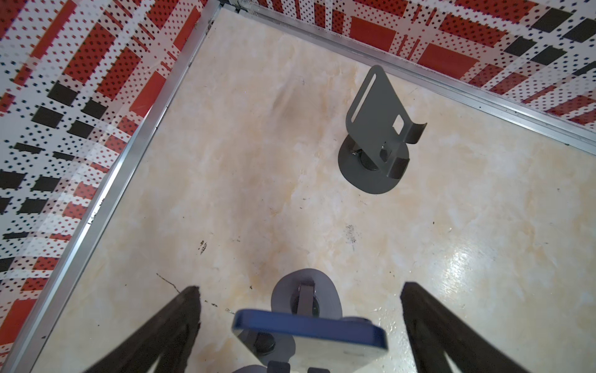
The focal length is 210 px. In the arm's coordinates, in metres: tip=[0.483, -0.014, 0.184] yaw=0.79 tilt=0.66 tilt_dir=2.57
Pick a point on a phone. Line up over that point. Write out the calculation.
Phone: pixel (309, 325)
Spot straight below the gripper: (321, 250)
Gap right in the picture ≈ 0.006 m (measured in the arm's xy plane; from this camera angle, the point appears left of the landing spot)
Gap up in the picture ≈ -0.007 m
Picture right, in the arm's axes = (cos(yaw), sin(yaw)) = (cos(0.79), sin(0.79)) = (0.704, 0.710)
Picture up, in the arm's axes = (-sin(yaw), cos(yaw)) = (-0.710, 0.704)
Move = gap right × picture right + gap up × picture up = 0.006 × (0.704, 0.710) + (-0.007) × (-0.710, 0.704) = (0.009, -0.001) m
New position = tip + move = (0.483, -0.014) + (0.009, -0.001) = (0.492, -0.015) m
Length of the move = √(0.009² + (-0.001)²) = 0.009 m
Lined up before the move (within 0.02 m)? 0.009 < 0.02, so yes
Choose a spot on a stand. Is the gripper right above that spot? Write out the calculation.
Stand: pixel (304, 300)
Spot straight below the gripper: (321, 250)
Gap right in the picture ≈ -0.016 m
Gap up in the picture ≈ -0.044 m
Picture right, in the arm's axes = (cos(yaw), sin(yaw)) = (cos(0.79), sin(0.79)) = (0.704, 0.710)
Picture up, in the arm's axes = (-sin(yaw), cos(yaw)) = (-0.710, 0.704)
Move = gap right × picture right + gap up × picture up = -0.016 × (0.704, 0.710) + (-0.044) × (-0.710, 0.704) = (0.020, -0.042) m
New position = tip + move = (0.483, -0.014) + (0.020, -0.042) = (0.503, -0.056) m
Length of the move = √(0.020² + (-0.042)²) = 0.047 m
Lined up (within 0.02 m)? 0.047 ≥ 0.02, so no
